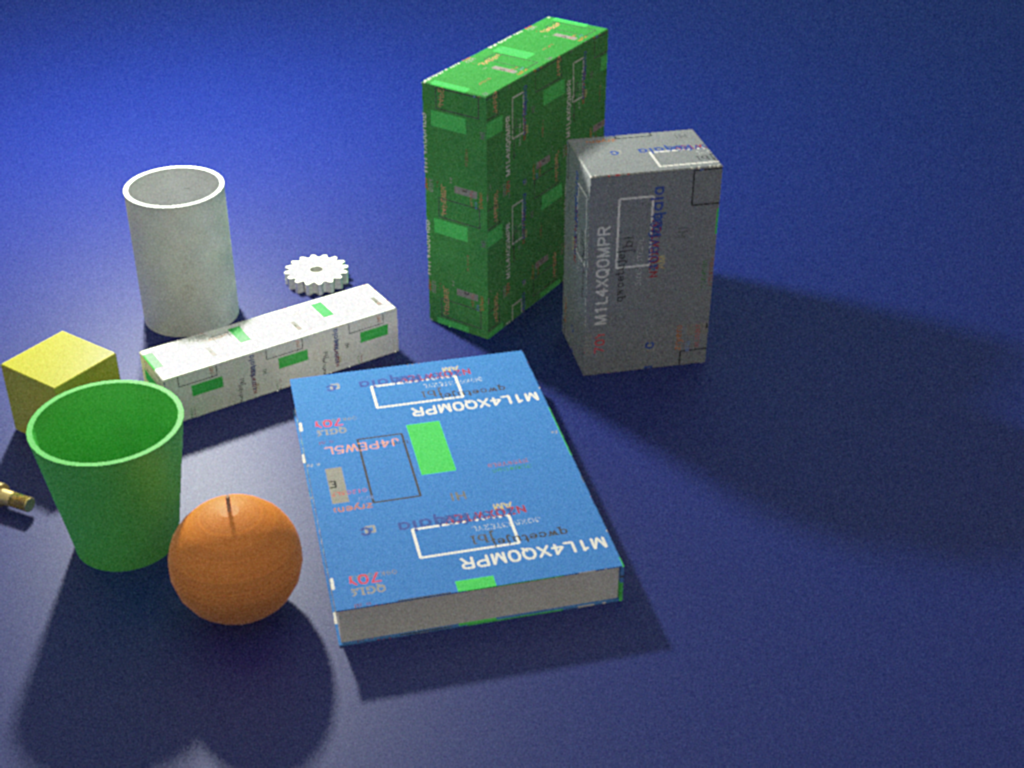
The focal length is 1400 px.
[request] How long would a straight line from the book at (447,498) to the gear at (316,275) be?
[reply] Looks like 33.9 centimetres.
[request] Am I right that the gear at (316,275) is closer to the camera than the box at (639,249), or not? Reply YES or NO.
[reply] NO
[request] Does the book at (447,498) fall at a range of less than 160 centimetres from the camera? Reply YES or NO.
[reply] YES
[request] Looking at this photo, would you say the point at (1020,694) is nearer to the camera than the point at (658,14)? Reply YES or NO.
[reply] YES
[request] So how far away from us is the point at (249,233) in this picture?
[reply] I'd say 121.8 centimetres.
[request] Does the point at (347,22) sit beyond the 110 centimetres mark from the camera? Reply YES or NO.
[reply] YES
